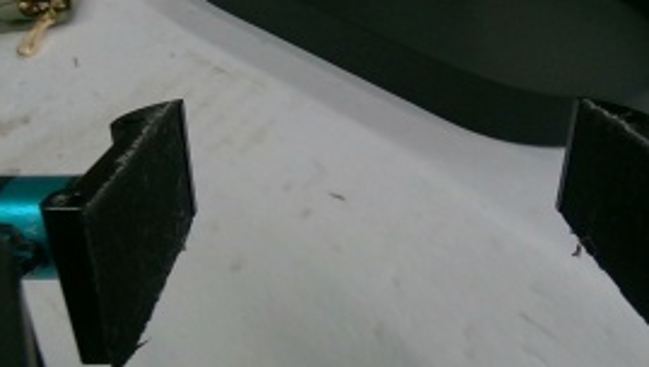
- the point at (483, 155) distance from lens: 21.3 centimeters
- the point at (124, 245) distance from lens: 8.0 centimeters
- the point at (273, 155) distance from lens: 21.7 centimeters
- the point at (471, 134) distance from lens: 22.1 centimeters
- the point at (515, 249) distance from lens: 18.7 centimeters
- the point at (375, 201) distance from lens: 20.2 centimeters
